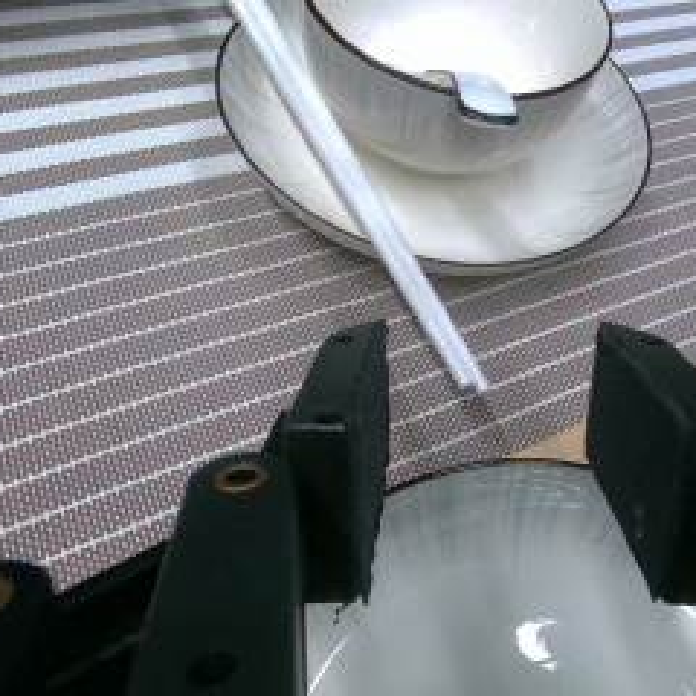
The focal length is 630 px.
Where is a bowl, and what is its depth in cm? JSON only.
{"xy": [453, 79], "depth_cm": 18.8}
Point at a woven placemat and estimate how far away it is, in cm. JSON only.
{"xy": [123, 300], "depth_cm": 21.8}
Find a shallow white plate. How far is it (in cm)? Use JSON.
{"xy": [511, 610], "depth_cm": 17.5}
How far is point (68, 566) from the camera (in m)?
0.173
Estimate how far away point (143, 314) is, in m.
0.217
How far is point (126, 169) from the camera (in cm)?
24.8
